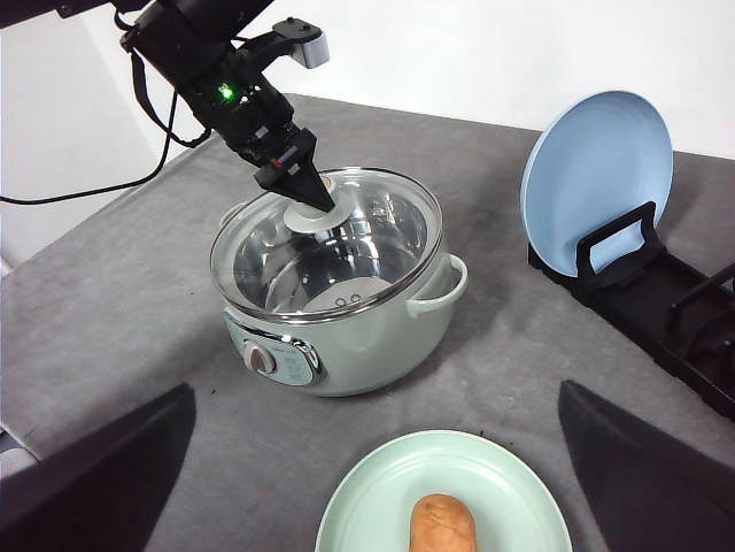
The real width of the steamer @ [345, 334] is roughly 23 cm.
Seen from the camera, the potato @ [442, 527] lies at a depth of 39 cm.
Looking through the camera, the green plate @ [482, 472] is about 46 cm away.
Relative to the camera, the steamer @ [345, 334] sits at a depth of 46 cm.
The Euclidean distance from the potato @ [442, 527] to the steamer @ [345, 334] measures 17 cm.
